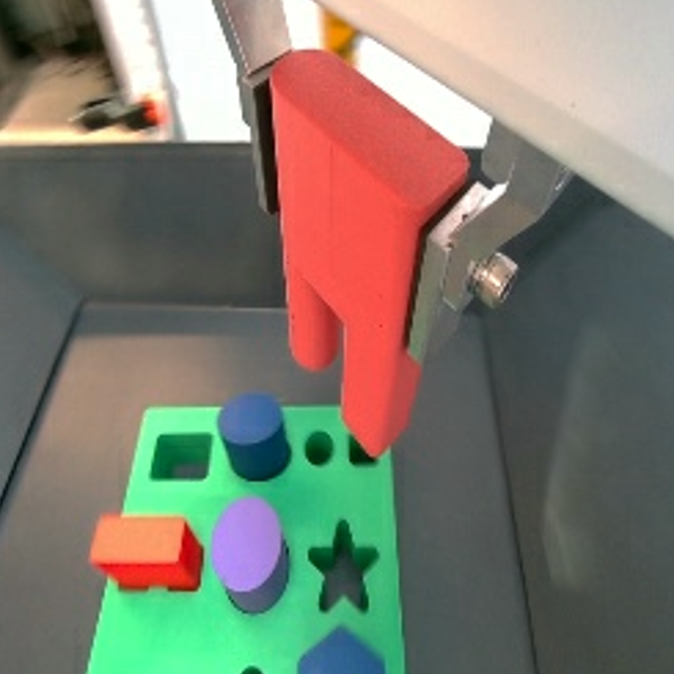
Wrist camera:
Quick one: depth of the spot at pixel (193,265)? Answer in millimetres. Maybe 493mm.
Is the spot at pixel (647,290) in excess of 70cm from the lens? nope
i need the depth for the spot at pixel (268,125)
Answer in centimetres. The camera is 14.2cm from the spot at pixel (268,125).
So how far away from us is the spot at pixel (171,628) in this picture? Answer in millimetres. It's roughly 317mm from the lens.
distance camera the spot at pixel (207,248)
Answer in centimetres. I'd say 47.9cm.
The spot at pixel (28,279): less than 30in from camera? yep
